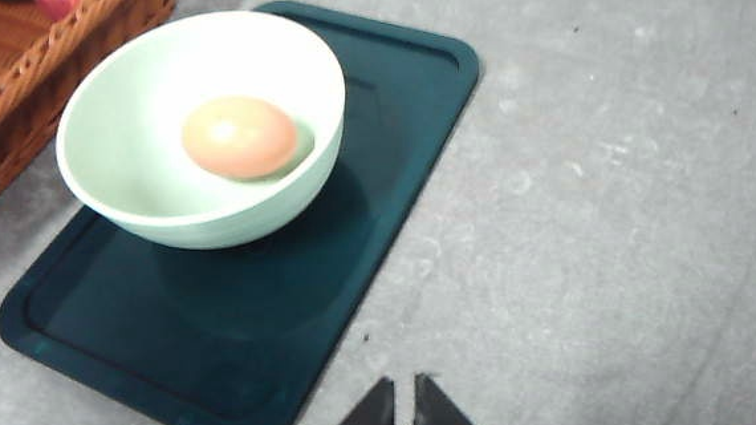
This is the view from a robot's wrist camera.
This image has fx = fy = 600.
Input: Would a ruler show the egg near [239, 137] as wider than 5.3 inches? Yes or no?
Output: no
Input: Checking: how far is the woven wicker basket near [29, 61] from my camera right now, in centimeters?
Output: Roughly 30 centimeters from the viewpoint.
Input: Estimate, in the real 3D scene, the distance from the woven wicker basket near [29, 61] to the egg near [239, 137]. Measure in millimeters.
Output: The distance is about 115 millimeters.
